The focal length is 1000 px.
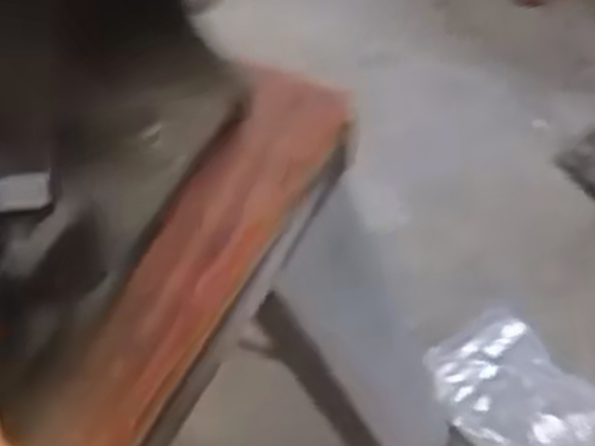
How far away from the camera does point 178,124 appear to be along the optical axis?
0.54 meters

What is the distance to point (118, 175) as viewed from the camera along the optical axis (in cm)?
51.4

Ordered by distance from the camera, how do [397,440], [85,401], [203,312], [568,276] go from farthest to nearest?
[568,276], [397,440], [203,312], [85,401]

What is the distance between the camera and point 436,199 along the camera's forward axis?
1.40 m

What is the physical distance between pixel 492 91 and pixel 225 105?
1013 mm

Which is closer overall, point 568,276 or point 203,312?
point 203,312

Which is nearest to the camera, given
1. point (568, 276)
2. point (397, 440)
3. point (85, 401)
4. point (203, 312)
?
point (85, 401)

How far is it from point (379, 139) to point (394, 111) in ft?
0.18

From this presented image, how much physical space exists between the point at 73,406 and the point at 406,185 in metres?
0.98

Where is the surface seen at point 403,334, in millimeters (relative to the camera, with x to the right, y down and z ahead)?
(132, 139, 1237)

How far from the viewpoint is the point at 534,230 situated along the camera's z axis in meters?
1.35

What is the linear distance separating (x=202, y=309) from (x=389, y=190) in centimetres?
90.4

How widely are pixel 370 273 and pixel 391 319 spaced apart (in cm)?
7.8

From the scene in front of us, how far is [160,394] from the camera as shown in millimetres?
495

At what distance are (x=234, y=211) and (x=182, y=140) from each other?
0.05 metres

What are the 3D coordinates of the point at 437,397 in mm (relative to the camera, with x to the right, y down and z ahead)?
(169, 210, 1195)

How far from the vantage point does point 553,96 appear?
4.899 feet

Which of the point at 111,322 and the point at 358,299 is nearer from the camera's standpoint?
the point at 111,322

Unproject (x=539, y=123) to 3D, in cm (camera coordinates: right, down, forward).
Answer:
(35.5, -14.7, 147.0)

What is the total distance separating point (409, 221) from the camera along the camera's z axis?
1.36 m

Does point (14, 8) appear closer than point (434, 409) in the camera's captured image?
Yes

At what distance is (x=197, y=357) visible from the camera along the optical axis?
1.694 feet

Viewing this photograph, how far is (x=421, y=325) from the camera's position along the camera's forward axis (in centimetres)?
124.7
